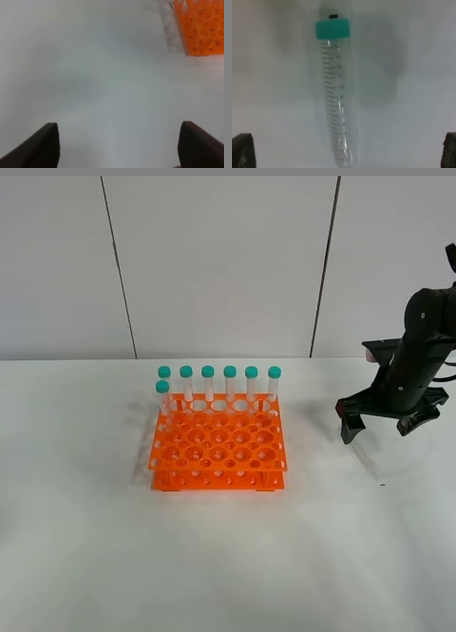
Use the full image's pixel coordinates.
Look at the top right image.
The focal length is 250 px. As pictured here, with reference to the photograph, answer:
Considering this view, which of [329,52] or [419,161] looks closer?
[329,52]

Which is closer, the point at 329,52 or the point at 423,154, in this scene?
the point at 329,52

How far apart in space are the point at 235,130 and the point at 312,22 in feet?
0.316

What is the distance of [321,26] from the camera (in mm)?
149

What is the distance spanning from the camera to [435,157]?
0.184m

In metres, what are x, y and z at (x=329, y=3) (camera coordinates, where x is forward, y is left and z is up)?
(0.161, 0.009, 0.052)

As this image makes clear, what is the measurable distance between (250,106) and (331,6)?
0.295ft

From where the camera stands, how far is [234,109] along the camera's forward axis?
17.7 cm

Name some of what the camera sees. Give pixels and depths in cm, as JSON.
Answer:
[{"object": "teal cap", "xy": [333, 29], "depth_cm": 14.9}]

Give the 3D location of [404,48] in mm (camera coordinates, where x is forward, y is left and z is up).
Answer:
(167, -41, 24)

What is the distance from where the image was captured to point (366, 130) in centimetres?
18.0

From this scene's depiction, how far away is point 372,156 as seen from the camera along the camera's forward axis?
184 millimetres

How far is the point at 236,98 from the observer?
0.175 meters

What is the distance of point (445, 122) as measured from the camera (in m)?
0.178

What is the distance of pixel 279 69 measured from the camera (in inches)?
6.71

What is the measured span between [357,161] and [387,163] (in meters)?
0.022

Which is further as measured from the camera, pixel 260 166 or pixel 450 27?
pixel 260 166

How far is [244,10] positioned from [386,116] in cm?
12.0
